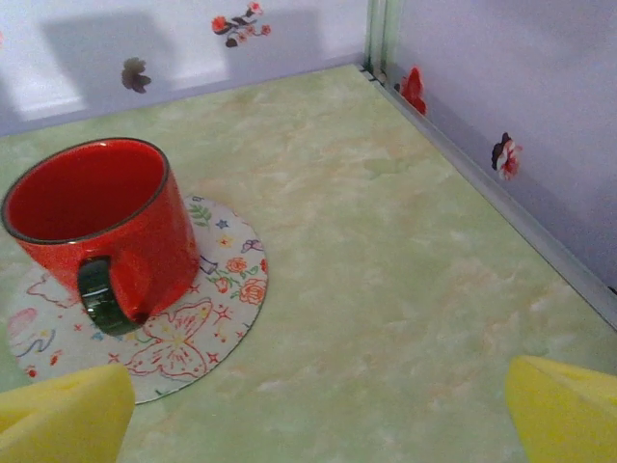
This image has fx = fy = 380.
Operator: Depth to the spot at pixel (345, 296), please.
Robot: The camera is 253 millimeters from the spot at pixel (345, 296).
Operator: Give me the depth of the red glazed mug at (96, 222).
Robot: About 256 millimeters.
Operator: what is distance of the floral round coaster at (207, 328) to the camera
Robot: The camera is 240 millimeters from the floral round coaster at (207, 328).
Operator: Quick check: how far is the spot at pixel (345, 296) from the red glazed mug at (96, 222)?
Robot: It's about 178 millimeters.
Operator: Is the spot at pixel (338, 87) further away from the camera than the spot at pixel (286, 254)? Reply YES or NO.
Robot: YES
Operator: What's the difference between how far the spot at pixel (173, 91) is and how far the spot at pixel (55, 323) is from the camera?
Robot: Approximately 224 millimeters.
Operator: Depth reading at the spot at pixel (439, 222)?
Robot: Approximately 294 millimeters.
Operator: Please determine how far apart the floral round coaster at (207, 328) and the spot at pixel (173, 91) are.
Robot: It comes to 349 millimeters.
